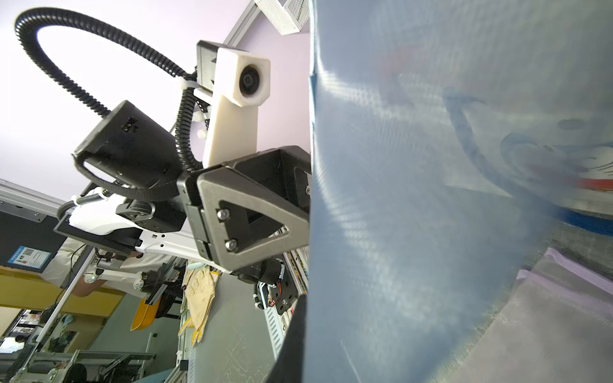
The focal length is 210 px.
Q1. Depth reading at the spot at pixel (x=491, y=332)? Roughly is fine.
A1. Approx. 270 millimetres.

Q2. Camera-wise, the spot at pixel (x=231, y=153) or the spot at pixel (x=199, y=324), which is closer?
A2. The spot at pixel (x=231, y=153).

Q3. The spot at pixel (x=325, y=356) is how far from the camera? Roughly is fine.
A3. Approx. 67 millimetres.

